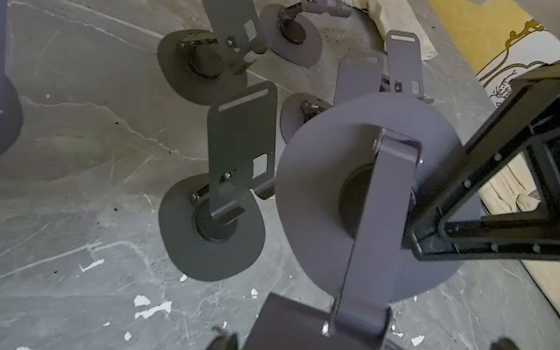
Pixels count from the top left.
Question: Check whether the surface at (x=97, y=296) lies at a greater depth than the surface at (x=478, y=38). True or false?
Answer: False.

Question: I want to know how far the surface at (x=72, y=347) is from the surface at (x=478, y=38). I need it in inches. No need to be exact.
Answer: About 28 inches.

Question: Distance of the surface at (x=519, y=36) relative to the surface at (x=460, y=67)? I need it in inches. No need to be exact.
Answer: About 5 inches.

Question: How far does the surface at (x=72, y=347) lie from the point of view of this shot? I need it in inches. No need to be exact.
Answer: About 12 inches.

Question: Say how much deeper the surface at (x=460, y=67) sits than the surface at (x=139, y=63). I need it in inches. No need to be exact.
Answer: About 10 inches.

